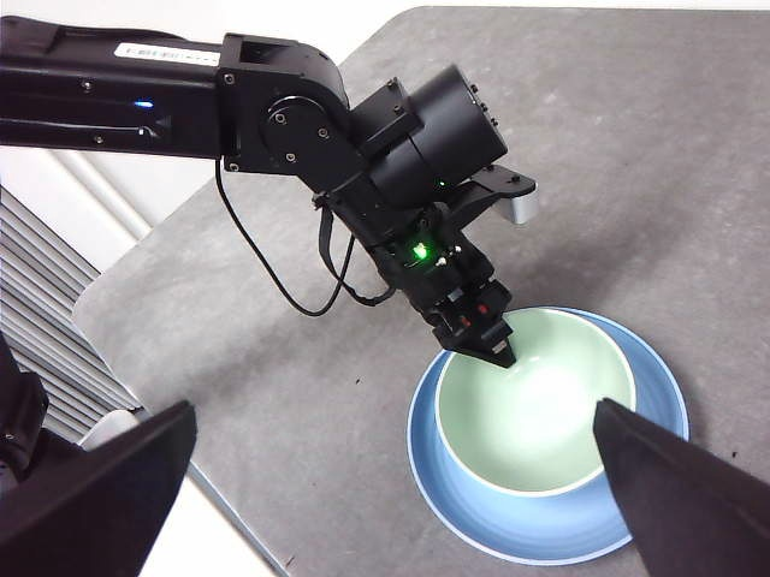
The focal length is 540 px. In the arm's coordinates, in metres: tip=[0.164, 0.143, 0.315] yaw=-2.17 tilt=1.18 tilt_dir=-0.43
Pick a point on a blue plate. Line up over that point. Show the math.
Blue plate: at (575, 525)
Spot straight below the gripper: below the image
Error right in the image ≈ 0.013 m
Error up in the image ≈ 0.077 m
Image right, in the arm's axes = (cos(yaw), sin(yaw)) = (cos(-2.17), sin(-2.17)) = (-0.564, -0.826)
Image up, in the arm's axes = (-sin(yaw), cos(yaw)) = (0.826, -0.564)
Move = error right · image right + error up · image up = 0.013 · (-0.564, -0.826) + 0.077 · (0.826, -0.564) = (0.056, -0.054) m
Goal = tip + move = (0.164, 0.143) + (0.056, -0.054) = (0.220, 0.089) m
Length of the move = √(0.056² + (-0.054)²) = 0.078 m
Already lined up (within 0.02 m)? 0.078 ≥ 0.02, so no
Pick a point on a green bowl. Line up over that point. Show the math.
Green bowl: at (514, 426)
Spot straight below the gripper: below the image
Error right in the image ≈ -0.013 m
Error up in the image ≈ 0.147 m
Image right, in the arm's axes = (cos(yaw), sin(yaw)) = (cos(-2.17), sin(-2.17)) = (-0.564, -0.826)
Image up, in the arm's axes = (-sin(yaw), cos(yaw)) = (0.826, -0.564)
Move = error right · image right + error up · image up = -0.013 · (-0.564, -0.826) + 0.147 · (0.826, -0.564) = (0.129, -0.072) m
Goal = tip + move = (0.164, 0.143) + (0.129, -0.072) = (0.293, 0.071) m
Length of the move = √(0.129² + (-0.072)²) = 0.148 m
Already lined up (within 0.02 m)? 0.148 ≥ 0.02, so no
